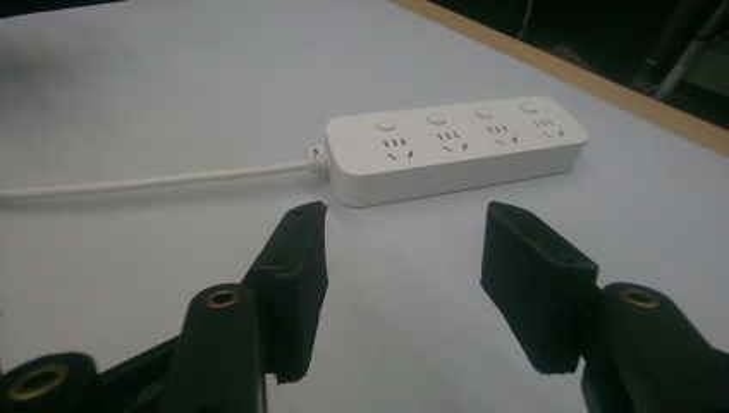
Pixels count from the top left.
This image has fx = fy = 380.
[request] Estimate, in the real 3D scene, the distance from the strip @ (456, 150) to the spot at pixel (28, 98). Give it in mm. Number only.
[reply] 368
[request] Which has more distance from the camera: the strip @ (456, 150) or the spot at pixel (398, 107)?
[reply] spot at pixel (398, 107)
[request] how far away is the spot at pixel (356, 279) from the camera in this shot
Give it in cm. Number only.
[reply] 22.5
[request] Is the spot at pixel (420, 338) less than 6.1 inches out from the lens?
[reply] No.
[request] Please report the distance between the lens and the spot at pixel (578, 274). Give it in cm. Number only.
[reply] 7.1
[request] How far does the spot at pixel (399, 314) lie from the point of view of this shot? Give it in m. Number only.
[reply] 0.211
